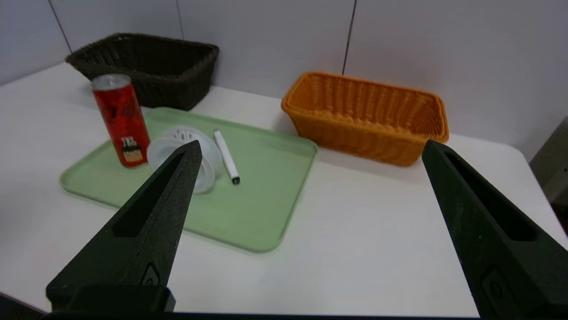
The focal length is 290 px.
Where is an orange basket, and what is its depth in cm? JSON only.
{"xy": [357, 103], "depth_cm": 63.6}
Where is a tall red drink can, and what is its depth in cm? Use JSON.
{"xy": [113, 89], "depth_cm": 40.1}
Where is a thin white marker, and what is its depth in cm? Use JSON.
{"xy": [227, 159], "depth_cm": 50.3}
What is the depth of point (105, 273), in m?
0.062
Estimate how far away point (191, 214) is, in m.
0.426
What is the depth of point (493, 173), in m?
0.537
